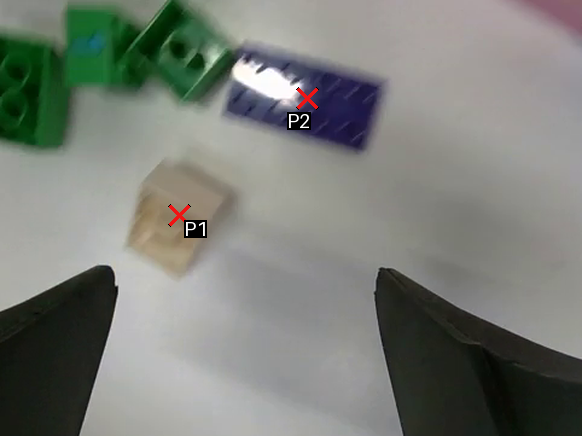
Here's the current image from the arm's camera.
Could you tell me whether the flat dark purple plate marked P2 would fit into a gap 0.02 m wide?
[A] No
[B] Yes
[A] No
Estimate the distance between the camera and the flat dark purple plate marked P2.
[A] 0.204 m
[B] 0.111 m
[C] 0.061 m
[A] 0.204 m
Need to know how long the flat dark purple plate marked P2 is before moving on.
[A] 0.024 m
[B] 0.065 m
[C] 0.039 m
[B] 0.065 m
